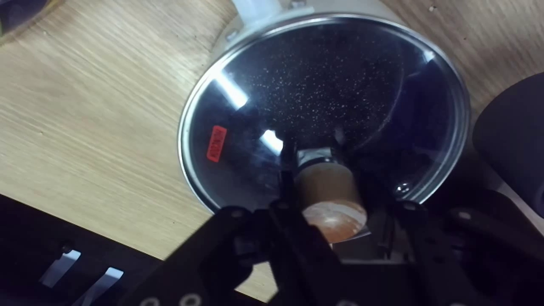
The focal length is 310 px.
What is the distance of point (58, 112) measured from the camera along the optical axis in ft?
0.861

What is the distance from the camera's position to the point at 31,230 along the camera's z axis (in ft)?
4.403

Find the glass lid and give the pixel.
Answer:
(322,93)

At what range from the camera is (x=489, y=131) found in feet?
0.863

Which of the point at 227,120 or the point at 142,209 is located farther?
the point at 142,209

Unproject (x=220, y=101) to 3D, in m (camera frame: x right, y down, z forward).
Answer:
(-0.026, -0.027, 0.158)

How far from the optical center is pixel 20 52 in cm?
23.0

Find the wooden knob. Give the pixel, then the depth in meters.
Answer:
(329,182), 0.156 meters

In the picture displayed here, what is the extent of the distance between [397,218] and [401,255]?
17mm

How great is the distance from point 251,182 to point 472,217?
116 mm

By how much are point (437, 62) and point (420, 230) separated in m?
0.090

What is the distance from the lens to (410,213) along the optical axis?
121 millimetres

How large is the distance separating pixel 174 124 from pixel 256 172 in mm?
117

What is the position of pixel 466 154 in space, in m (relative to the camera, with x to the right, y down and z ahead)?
(0.182, 0.000, 0.293)

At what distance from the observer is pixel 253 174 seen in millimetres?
190

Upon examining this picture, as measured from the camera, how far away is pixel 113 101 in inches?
10.10

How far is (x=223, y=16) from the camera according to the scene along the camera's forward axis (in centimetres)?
21.5
